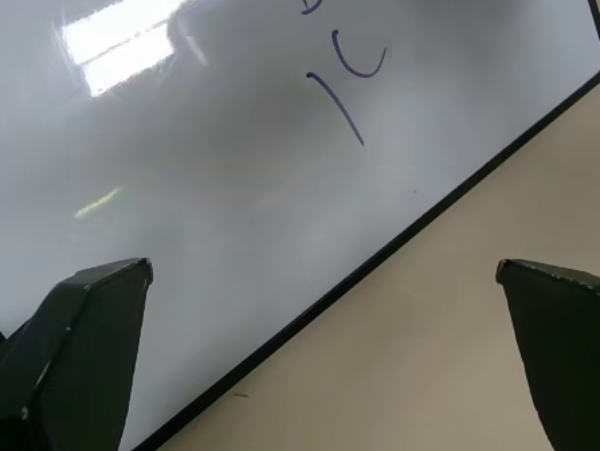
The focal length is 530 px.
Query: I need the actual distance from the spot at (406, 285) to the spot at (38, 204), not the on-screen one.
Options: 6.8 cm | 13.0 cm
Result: 13.0 cm
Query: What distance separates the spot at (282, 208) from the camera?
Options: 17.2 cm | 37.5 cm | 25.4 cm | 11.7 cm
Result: 17.2 cm
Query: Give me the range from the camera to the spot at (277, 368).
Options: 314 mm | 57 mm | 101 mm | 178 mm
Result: 178 mm
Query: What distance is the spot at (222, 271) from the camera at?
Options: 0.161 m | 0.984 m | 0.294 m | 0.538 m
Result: 0.161 m
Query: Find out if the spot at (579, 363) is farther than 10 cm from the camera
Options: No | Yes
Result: No
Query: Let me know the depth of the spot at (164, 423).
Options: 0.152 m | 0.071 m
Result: 0.152 m
